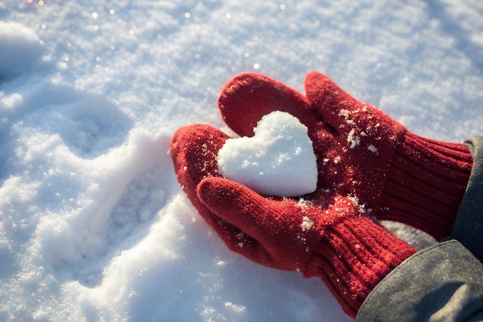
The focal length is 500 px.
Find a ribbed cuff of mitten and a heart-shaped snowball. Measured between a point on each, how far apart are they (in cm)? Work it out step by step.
Ribbed cuff of mitten: at (356, 259), depth ≈ 43.5 cm
Heart-shaped snowball: at (272, 158), depth ≈ 47.2 cm
Gap in the image plane ≈ 11.3 cm
Depth gap = 47.2 − 43.5 = 3.7 cm
Distance = √(gap in the image plane² + depth gap²) = √(11.3² + 3.7²) = 11.9 cm
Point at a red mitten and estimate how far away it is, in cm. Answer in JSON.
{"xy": [361, 151], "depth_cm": 48.2}
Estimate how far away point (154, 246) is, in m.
0.487
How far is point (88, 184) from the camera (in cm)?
50.2
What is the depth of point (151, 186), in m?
0.533
